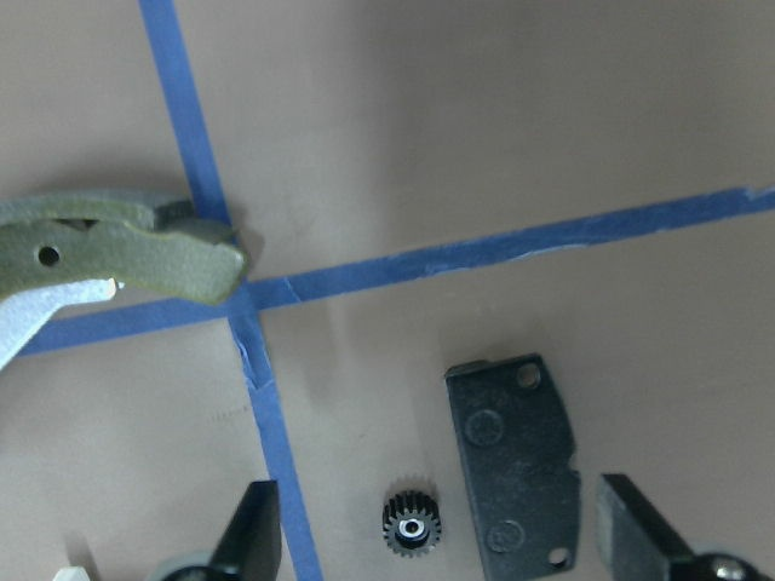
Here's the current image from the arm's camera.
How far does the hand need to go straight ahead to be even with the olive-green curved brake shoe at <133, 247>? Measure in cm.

1.2 centimetres

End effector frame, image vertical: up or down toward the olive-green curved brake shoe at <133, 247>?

Up

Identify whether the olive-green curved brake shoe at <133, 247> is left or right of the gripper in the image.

Left

